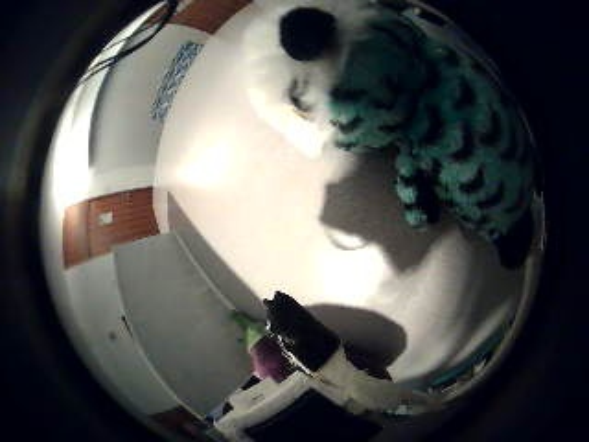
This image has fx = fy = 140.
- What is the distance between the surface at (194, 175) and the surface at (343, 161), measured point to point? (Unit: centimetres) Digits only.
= 20.8
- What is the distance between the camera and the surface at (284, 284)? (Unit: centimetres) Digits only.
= 12.6
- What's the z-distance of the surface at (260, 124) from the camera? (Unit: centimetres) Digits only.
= 10.4
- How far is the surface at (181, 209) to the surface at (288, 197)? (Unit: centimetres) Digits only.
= 24.8
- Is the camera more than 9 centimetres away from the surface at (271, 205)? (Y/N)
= Y.
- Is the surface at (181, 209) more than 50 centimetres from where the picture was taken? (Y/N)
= N.
